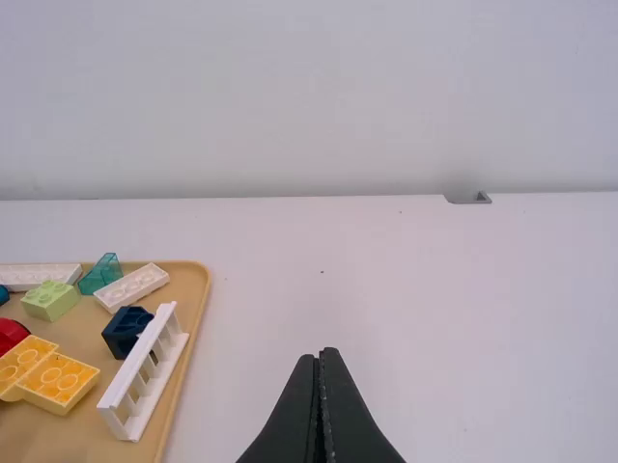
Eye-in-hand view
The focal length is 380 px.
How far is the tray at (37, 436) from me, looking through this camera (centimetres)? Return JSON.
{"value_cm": 26.0}
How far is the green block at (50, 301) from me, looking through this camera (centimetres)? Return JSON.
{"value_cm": 34.3}
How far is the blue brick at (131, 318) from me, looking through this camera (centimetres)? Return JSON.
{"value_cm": 30.9}
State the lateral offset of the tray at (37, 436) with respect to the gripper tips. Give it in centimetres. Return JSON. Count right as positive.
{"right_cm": -19.5}
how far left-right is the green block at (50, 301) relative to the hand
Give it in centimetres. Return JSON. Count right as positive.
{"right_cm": -24.6}
